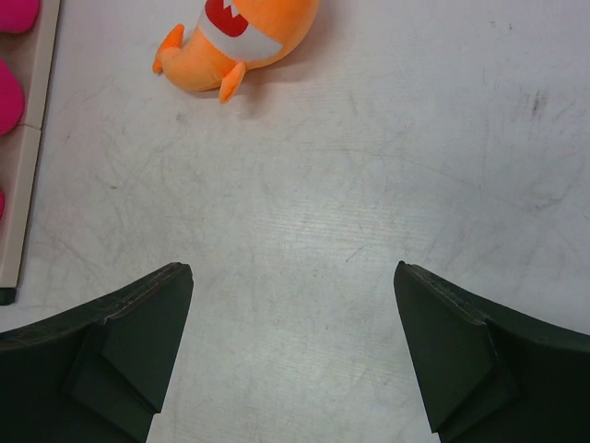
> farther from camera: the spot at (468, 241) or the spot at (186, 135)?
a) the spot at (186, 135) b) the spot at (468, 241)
a
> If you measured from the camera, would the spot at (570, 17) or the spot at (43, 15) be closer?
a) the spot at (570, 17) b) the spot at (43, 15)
a
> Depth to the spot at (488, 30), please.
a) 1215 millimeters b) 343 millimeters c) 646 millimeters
b
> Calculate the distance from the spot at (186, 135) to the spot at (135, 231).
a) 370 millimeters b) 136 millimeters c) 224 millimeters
b
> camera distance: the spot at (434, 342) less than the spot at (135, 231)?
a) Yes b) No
a
